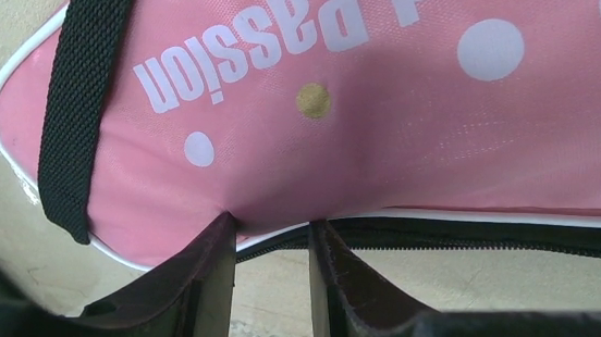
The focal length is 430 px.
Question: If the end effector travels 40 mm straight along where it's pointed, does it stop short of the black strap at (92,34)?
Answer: no

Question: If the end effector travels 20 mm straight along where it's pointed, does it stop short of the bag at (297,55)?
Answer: no

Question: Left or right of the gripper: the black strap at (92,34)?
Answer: left

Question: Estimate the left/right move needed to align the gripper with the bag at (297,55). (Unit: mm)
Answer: right 8 mm

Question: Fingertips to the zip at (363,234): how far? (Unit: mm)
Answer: approx. 31 mm

